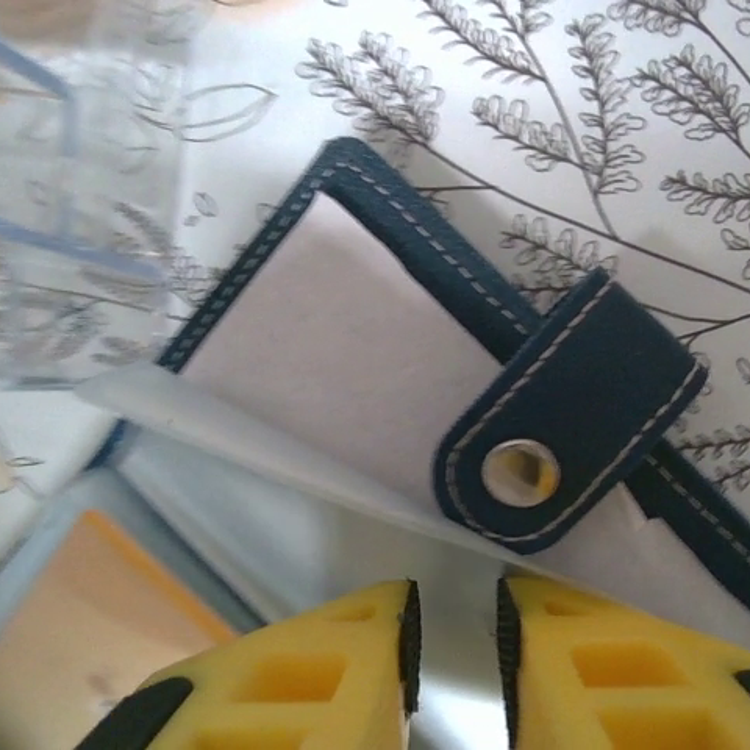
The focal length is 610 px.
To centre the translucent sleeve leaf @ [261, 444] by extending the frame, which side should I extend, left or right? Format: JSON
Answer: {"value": "left"}
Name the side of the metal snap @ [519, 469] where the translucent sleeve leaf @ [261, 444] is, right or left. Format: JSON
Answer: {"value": "left"}
